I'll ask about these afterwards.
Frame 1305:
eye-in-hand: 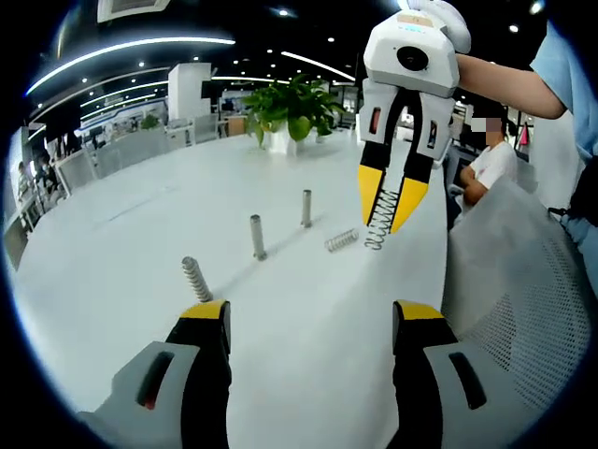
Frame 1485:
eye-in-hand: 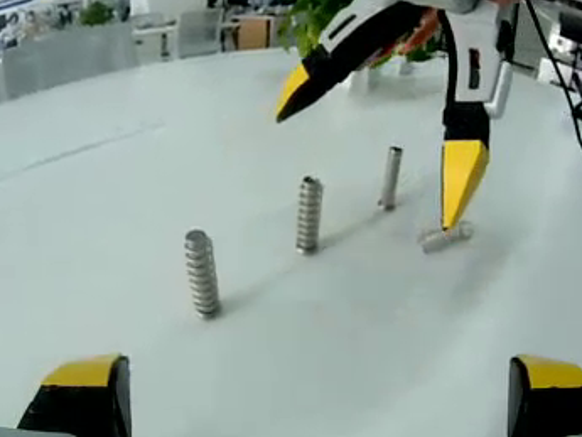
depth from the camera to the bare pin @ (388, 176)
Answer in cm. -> 29.8cm.
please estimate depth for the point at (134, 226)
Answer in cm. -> 28.8cm.
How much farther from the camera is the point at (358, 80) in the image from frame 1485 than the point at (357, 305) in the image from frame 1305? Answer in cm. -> 50.4cm.
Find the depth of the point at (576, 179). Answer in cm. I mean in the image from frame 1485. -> 39.9cm.
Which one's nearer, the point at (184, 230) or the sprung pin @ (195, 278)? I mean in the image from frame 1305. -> The sprung pin @ (195, 278).
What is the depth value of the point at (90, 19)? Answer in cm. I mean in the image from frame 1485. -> 241.6cm.
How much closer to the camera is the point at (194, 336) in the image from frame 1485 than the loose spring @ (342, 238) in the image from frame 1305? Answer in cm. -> 7.1cm.
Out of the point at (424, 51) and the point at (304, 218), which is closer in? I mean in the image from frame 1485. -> The point at (304, 218).
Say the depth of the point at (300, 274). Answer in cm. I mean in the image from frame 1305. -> 22.6cm.
